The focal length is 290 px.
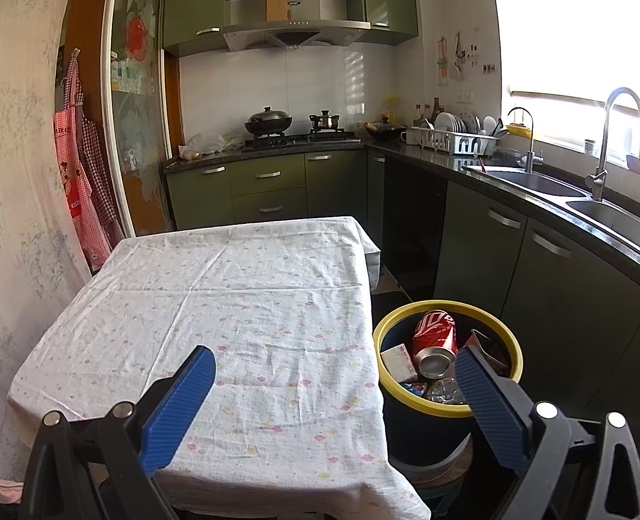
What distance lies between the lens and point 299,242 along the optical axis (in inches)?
23.53

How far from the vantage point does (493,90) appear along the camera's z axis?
1.162 meters

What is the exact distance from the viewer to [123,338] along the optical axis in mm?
362

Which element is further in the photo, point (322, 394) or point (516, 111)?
point (516, 111)

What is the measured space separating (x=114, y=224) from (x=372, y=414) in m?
1.347

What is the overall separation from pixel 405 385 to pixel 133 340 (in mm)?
402

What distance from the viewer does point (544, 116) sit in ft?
3.106

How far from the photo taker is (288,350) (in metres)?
0.342

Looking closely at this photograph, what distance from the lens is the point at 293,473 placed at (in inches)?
7.97

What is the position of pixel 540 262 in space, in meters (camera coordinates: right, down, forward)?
(0.550, 0.002, 0.577)

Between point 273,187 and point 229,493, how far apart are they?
1.683m

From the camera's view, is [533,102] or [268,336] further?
[533,102]

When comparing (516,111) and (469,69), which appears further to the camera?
(469,69)

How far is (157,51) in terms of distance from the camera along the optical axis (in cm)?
128.8

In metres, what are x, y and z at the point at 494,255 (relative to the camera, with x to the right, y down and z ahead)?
(0.522, -0.017, 0.766)

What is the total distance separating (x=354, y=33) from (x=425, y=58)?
0.511 meters

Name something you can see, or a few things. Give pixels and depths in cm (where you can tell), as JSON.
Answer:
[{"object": "small white carton", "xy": [399, 359], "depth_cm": 38.4}, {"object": "red soda can", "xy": [434, 335], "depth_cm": 40.9}, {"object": "white flowered cloth", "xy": [242, 312], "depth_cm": 41.2}, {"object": "double sink", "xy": [617, 223]}]

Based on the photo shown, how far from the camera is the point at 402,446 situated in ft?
1.372
